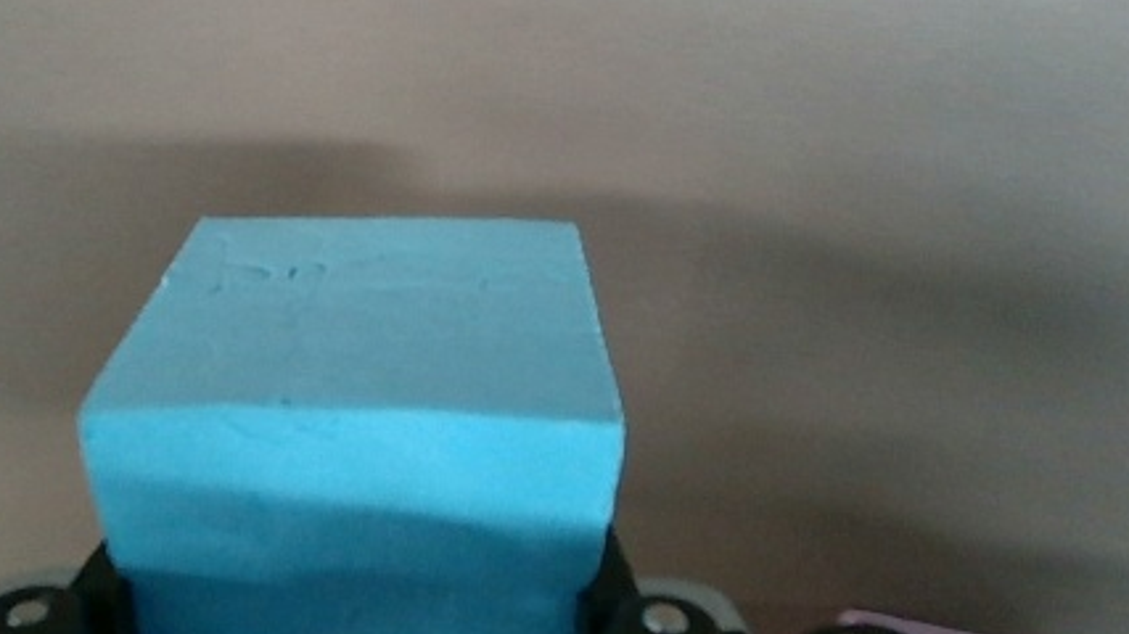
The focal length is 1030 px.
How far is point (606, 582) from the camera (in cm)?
12.5
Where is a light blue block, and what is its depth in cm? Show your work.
Position in the image: (355, 418)
Opposite edges: (99, 504), (612, 504)
Span in the image = 612 − 99 = 513 px
Real span ≈ 5.9 cm
Depth = focal length × real span / span in the image = 1030 × 5.9 / 513 = 11.8 cm
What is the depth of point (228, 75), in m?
0.221
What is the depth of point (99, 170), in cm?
22.6
